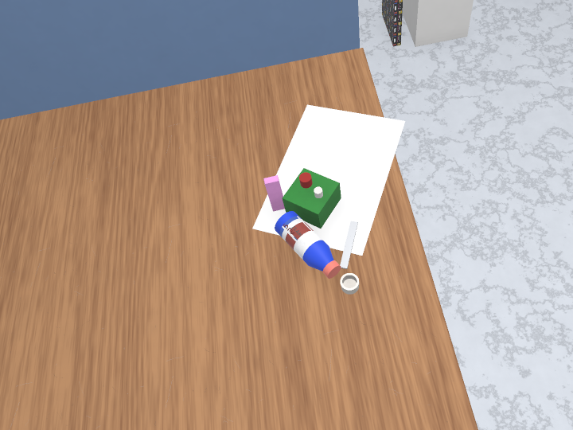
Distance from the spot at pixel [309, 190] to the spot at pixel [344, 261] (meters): 0.145 m
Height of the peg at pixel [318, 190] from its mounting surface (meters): 0.015 m
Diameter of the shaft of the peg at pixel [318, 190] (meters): 0.016 m
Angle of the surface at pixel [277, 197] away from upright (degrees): 0°
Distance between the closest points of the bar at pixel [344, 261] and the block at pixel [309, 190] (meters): 0.042 m
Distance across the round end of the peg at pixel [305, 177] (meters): 0.023 m
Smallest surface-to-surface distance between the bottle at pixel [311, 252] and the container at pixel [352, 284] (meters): 0.012 m
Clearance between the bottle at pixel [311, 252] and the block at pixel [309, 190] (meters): 0.005 m
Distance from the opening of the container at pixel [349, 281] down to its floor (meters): 0.014 m
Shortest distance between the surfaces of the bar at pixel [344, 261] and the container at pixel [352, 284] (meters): 0.017 m
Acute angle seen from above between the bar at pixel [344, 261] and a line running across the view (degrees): 75°
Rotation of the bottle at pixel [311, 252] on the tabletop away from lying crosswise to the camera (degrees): 52°
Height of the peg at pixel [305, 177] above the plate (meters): 0.019 m
